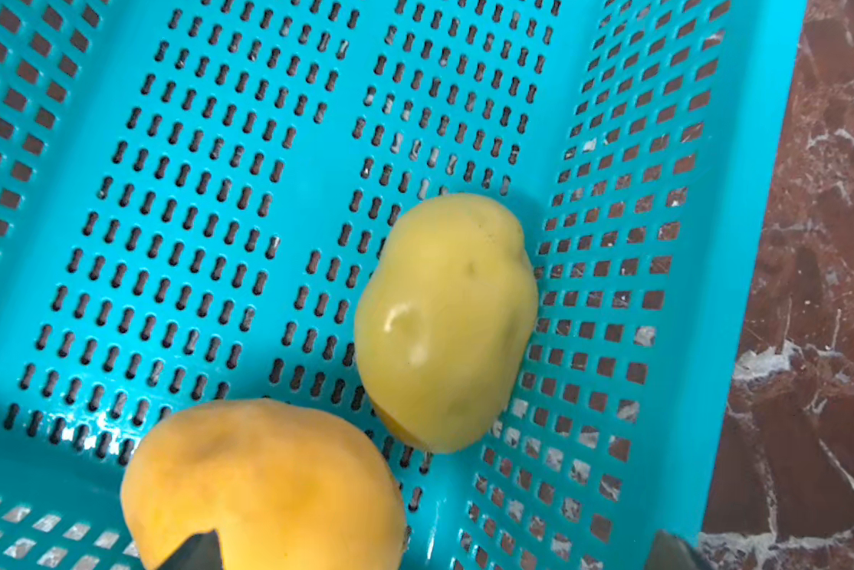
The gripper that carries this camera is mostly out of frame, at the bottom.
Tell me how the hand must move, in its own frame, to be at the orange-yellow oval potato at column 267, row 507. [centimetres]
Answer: It's 4.8 centimetres left, 3.7 centimetres down and 4.0 centimetres forward.
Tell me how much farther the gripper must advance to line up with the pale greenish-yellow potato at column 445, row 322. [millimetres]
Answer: Looks like 88 millimetres.
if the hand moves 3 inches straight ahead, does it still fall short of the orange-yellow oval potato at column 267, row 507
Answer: No
